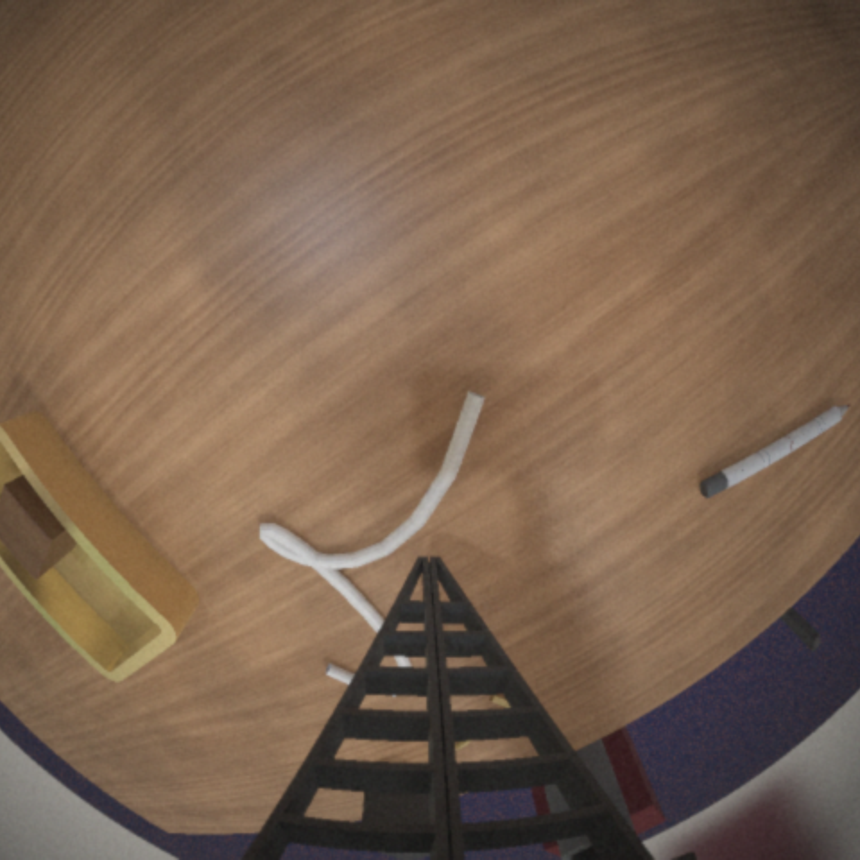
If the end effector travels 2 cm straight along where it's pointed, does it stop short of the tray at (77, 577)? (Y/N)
Y
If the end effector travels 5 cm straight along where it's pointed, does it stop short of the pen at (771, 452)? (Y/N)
N
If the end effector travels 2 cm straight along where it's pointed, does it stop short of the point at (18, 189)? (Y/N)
Y
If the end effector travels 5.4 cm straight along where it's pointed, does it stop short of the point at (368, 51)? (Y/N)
N
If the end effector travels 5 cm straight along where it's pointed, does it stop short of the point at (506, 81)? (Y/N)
N
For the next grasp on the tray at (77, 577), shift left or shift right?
Left.
